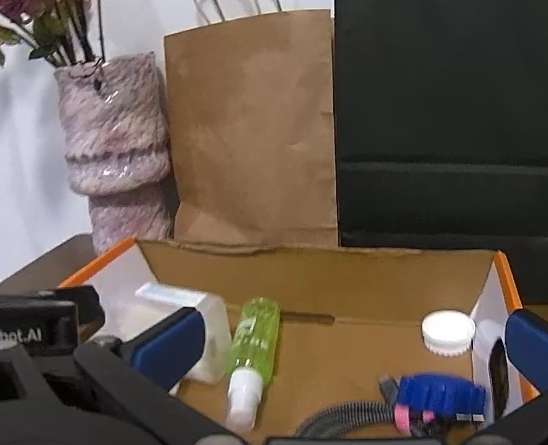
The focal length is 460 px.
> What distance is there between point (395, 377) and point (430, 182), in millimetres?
165mm
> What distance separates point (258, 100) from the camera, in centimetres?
45.5cm
